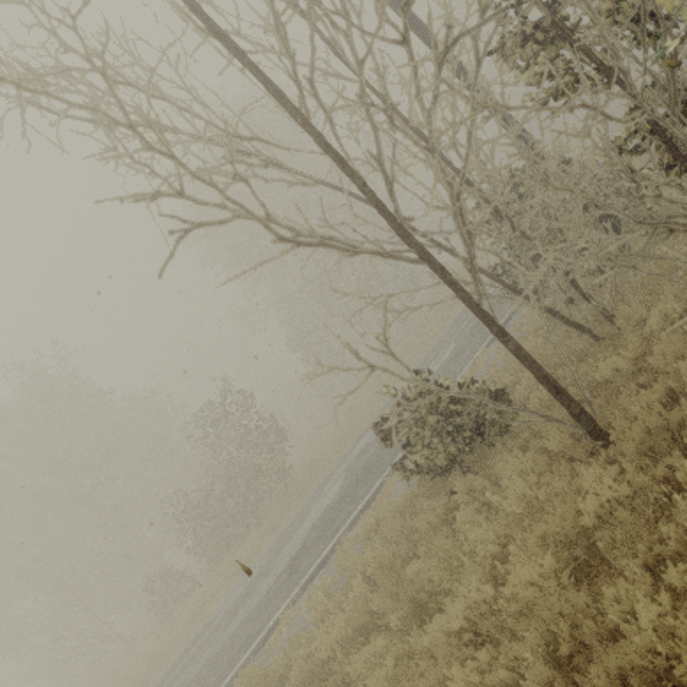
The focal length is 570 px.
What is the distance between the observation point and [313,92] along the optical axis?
6.88 m

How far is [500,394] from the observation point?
9.96 m

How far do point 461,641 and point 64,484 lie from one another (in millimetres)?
29984

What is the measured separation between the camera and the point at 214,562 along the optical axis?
23.9 m

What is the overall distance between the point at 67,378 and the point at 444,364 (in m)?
25.0

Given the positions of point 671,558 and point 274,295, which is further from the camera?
point 274,295

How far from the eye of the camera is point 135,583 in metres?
34.6

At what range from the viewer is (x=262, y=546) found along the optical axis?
20.3m

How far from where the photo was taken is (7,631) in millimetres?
33882

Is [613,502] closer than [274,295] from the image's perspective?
Yes

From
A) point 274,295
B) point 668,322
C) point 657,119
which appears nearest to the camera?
point 657,119

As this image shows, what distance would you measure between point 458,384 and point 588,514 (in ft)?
11.5

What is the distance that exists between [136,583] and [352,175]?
34.6 metres

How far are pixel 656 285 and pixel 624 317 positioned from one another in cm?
68

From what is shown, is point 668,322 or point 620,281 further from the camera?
point 620,281

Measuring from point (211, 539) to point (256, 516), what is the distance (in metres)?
2.10

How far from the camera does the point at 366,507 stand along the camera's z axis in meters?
13.6

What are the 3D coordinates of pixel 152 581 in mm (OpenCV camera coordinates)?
(-8413, 10586, 25618)

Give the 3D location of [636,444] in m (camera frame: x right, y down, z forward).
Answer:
(3.33, 1.14, 6.26)

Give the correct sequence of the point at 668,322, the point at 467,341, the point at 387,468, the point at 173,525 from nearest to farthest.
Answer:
the point at 668,322 → the point at 387,468 → the point at 467,341 → the point at 173,525

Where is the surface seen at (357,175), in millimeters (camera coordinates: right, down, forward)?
(177, -1960, 6588)

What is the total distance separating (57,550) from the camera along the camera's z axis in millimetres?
33939
